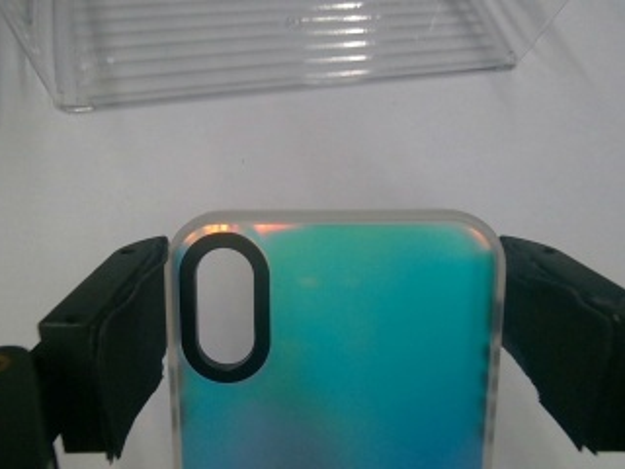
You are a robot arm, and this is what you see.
- distance from camera to the point at (0, 278)?
[A] 0.33 m
[B] 0.16 m
[C] 0.04 m
[D] 0.08 m
- B
- How far would I have to move to get from the point at (241, 30) to the point at (530, 299) in a straight line?
[A] 0.12 m
[B] 0.21 m
- B
- Is the point at (26, 317) further away from the camera than the point at (241, 30)?
[A] No
[B] Yes
- A
- Give me the range from the camera to the point at (250, 362).
[A] 0.08 m
[B] 0.17 m
- A
